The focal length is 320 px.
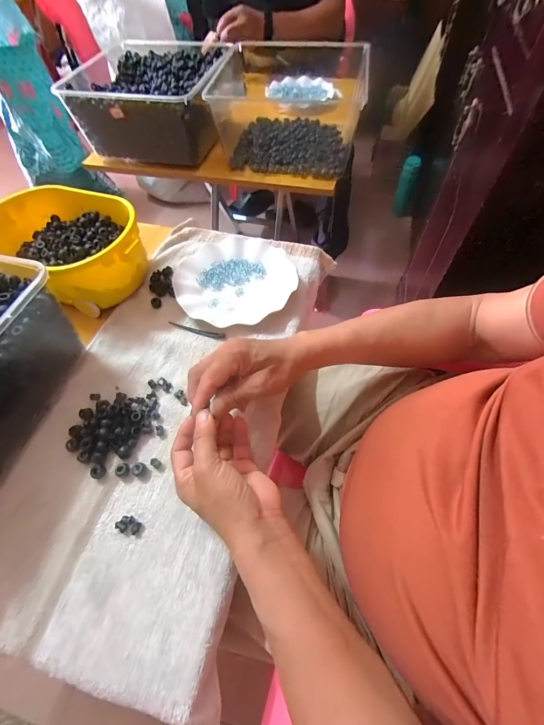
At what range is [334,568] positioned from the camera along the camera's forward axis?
1.202ft

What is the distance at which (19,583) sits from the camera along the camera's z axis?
323 mm

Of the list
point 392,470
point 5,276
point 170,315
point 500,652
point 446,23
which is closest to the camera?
point 500,652

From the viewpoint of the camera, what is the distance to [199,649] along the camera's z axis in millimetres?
286

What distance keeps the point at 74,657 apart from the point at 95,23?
1.636m

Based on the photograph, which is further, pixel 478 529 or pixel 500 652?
pixel 478 529

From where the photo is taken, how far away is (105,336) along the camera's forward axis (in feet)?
1.546

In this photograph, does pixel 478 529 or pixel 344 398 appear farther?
pixel 344 398

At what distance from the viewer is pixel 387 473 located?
11.50 inches

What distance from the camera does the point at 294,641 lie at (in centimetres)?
23.9

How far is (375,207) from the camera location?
1.420m

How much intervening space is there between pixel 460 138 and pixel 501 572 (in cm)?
81.3

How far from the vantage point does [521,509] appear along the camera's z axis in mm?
209

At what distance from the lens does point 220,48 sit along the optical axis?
0.726 m

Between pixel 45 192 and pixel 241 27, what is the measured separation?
82.3cm

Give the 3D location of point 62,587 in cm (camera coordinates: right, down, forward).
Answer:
(-20.6, 22.2, 31.4)

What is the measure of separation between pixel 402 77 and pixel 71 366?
2032 millimetres

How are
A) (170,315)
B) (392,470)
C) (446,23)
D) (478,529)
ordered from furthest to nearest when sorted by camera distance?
(446,23) > (170,315) > (392,470) > (478,529)

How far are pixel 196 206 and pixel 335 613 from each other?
159.7 centimetres

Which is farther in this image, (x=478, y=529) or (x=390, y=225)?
(x=390, y=225)

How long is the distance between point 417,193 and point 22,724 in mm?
1915

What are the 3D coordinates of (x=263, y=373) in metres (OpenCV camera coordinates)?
(-0.009, 0.011, 0.323)

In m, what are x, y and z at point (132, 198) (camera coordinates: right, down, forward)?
(-0.670, -0.790, 1.540)
